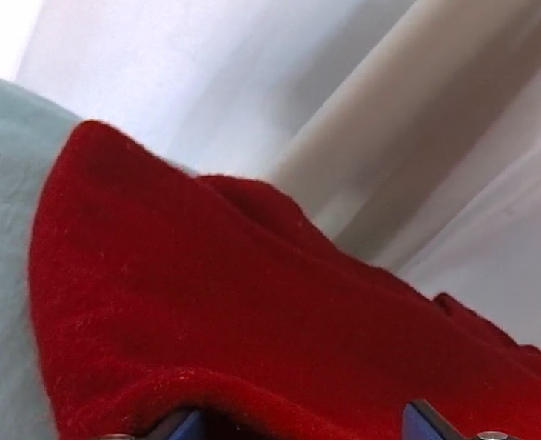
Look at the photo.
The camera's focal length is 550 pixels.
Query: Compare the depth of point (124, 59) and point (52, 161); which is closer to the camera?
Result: Point (52, 161) is nearer the lens.
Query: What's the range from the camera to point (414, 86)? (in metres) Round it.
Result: Roughly 0.35 m from the viewpoint.
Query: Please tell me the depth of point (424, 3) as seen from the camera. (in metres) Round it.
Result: Roughly 0.32 m from the viewpoint.
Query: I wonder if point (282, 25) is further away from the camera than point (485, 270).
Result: No
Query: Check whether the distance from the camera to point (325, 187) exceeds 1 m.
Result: No
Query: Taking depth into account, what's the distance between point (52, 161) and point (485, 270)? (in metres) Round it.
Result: The distance is about 0.37 m.
